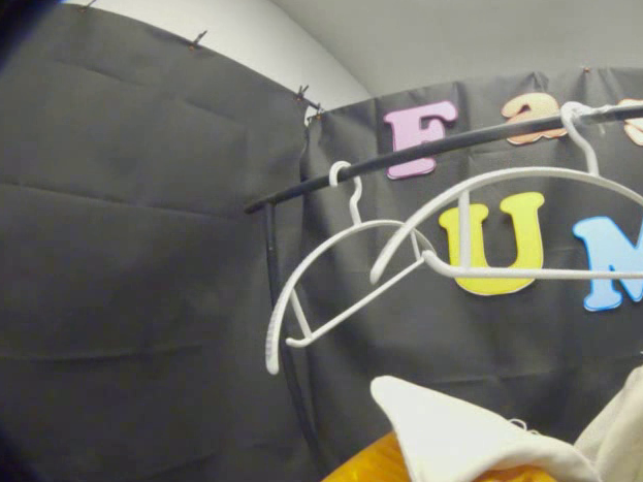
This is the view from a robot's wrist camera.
### Range to the spot at pixel [555, 194], in cm?
78.7 cm

### which is deeper the black rail at [514, 129] or the cream garment at [475, 440]
the black rail

### depth of the spot at pixel [410, 136] relative to the spot at pixel [612, 353], how much more
Give it in cm.
61.4 cm

### how far apart the black rail at [514, 129] and the cream garment at [475, 440]
Give it in cm.
32.4 cm

### Distance from camera to the spot at pixel [417, 290]: does it exceed 54 cm?
yes

### What's the camera depth reading for the spot at pixel [535, 150], in cm?
86.9 cm

### Is the spot at pixel [527, 161] or is the spot at pixel [629, 436] the farther one from the camera?
the spot at pixel [527, 161]

### What is the true 3D distance from the spot at pixel [417, 290] to the spot at pixel [555, 194], in cm?
53.6 cm

